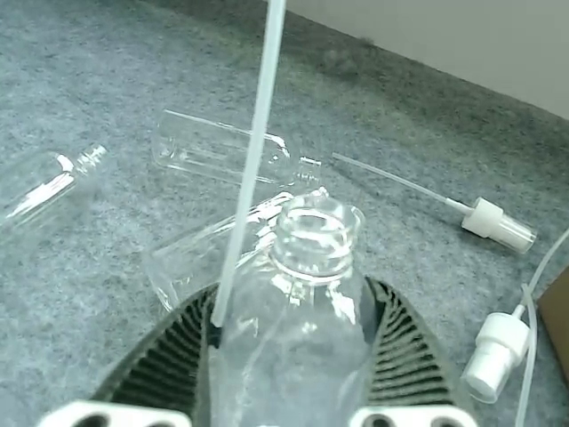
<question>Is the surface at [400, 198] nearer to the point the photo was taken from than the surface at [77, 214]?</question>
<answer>no</answer>
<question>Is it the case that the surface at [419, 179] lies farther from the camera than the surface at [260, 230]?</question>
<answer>yes</answer>
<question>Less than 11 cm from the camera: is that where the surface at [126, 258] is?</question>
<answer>no</answer>
